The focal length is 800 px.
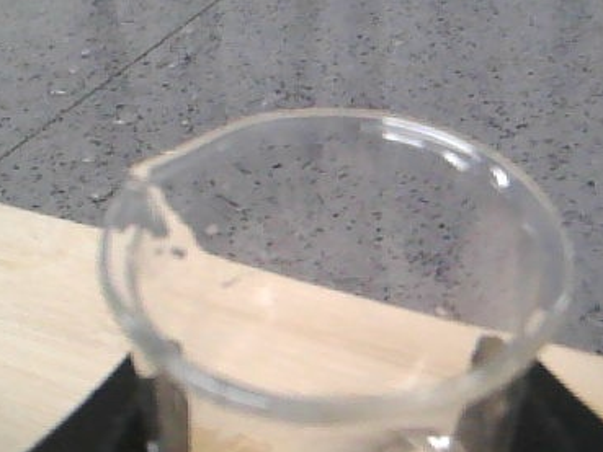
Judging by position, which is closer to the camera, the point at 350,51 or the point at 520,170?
the point at 520,170

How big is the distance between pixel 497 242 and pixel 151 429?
0.049 meters

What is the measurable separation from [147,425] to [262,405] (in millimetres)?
35

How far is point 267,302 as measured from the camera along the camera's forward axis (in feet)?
0.354

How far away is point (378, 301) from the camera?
11.2cm

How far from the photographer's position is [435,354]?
11.2 centimetres

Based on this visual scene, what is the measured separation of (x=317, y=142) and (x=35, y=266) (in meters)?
0.129

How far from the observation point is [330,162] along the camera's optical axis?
94mm

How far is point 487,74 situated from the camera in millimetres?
304

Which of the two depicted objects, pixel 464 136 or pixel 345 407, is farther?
pixel 464 136

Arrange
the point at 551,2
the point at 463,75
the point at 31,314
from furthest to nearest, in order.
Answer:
1. the point at 551,2
2. the point at 463,75
3. the point at 31,314

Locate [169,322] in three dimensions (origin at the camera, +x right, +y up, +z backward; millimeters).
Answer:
(-15, -11, -94)

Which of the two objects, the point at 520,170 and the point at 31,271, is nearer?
the point at 31,271

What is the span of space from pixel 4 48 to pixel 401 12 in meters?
0.176

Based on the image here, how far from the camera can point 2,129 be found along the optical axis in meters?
0.296

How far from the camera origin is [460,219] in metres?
0.099

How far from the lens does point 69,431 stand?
9.0cm

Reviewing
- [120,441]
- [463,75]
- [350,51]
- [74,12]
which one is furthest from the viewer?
[74,12]

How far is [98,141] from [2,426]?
0.141 meters

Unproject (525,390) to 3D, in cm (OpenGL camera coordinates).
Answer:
(2.7, -2.0, -9.6)

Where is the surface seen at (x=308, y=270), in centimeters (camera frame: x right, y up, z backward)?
(0.1, -0.6, -10.8)

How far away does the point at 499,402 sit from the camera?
0.334ft

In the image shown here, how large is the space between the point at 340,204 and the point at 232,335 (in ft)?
0.077
